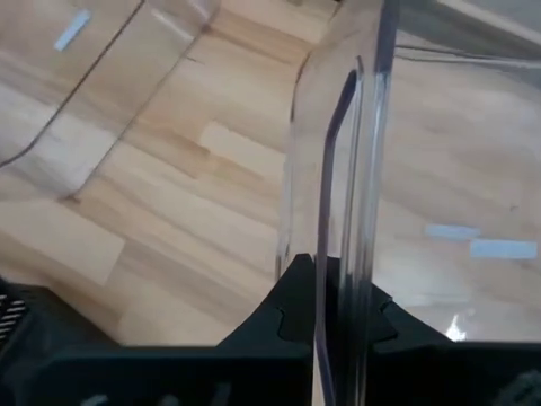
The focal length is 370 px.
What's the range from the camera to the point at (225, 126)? It's roughly 30.8 cm from the lens.
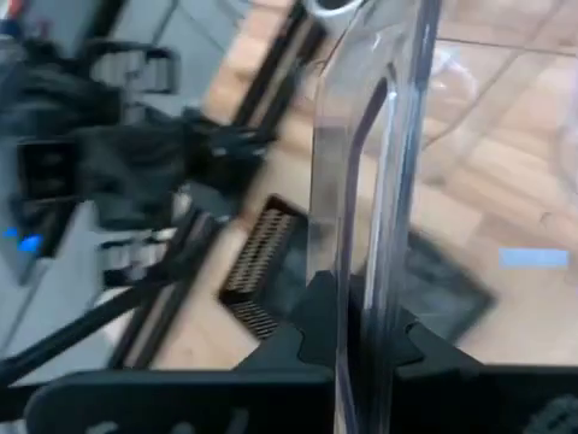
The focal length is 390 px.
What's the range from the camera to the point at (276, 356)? It's roughly 6.1 cm from the lens.
